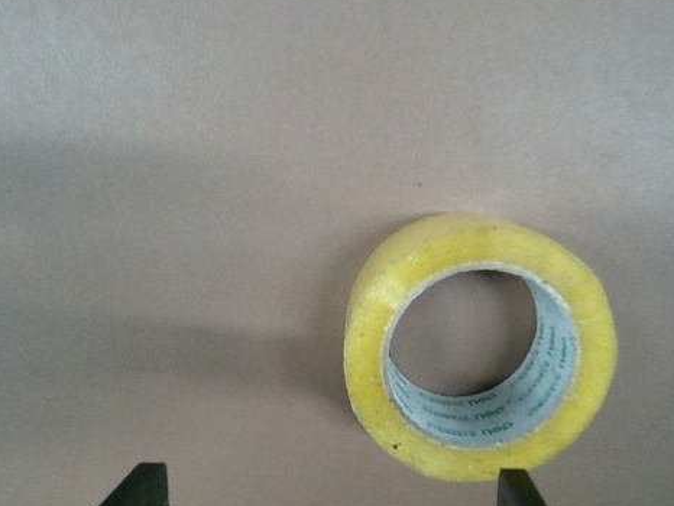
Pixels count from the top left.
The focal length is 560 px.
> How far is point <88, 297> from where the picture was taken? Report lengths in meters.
0.268 m
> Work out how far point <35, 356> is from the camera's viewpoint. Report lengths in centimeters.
27.4 cm
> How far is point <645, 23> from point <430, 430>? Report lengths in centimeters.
19.6 cm
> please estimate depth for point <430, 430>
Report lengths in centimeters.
22.9 cm
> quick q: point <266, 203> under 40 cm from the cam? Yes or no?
yes
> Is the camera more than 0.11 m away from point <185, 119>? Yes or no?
yes
